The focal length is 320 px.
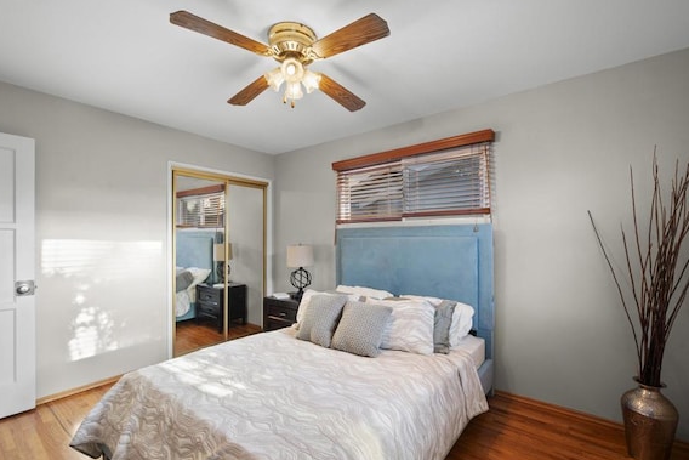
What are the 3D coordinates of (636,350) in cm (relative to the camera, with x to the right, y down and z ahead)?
(201, 83, 214)

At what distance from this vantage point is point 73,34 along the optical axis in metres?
2.00

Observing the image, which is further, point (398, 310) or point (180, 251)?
point (180, 251)

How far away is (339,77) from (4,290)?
3.01 metres

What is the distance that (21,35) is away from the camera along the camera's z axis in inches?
79.7

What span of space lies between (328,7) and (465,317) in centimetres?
231

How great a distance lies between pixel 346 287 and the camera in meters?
3.43

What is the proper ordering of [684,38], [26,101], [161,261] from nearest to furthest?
[684,38] < [26,101] < [161,261]

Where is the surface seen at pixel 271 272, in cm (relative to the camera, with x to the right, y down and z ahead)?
(-103, 61, 456)

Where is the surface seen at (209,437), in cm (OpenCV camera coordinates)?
(-56, 87, 134)

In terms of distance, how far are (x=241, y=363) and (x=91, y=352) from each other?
1.91 m

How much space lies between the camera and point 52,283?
277 centimetres

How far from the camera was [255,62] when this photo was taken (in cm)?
227

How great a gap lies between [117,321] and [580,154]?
428 cm

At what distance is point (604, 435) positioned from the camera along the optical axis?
2.11 meters

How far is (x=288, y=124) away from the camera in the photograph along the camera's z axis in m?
3.45

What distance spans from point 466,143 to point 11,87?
3746mm

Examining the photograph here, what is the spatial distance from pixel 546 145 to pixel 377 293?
6.21 feet

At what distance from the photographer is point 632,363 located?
2.15 m

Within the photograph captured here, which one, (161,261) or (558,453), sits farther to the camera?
(161,261)

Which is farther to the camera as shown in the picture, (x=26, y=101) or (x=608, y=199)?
(x=26, y=101)

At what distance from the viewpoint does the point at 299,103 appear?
295cm

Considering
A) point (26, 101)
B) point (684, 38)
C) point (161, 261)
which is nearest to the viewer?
point (684, 38)
